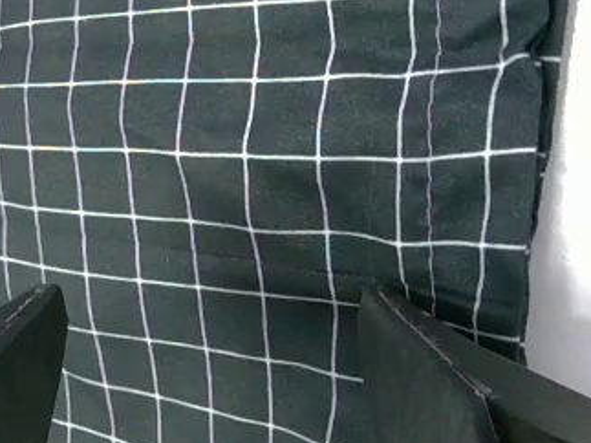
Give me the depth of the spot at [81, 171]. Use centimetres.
The spot at [81, 171] sits about 19.1 centimetres away.
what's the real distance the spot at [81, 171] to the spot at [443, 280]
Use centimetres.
10.2 centimetres or so.
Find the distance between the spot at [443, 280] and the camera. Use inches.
I'd estimate 5.6 inches.
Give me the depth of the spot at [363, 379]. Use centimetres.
I'd say 15.1 centimetres.
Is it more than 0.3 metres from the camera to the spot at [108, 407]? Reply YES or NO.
NO
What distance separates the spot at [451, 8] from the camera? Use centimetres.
About 13.5 centimetres from the camera.
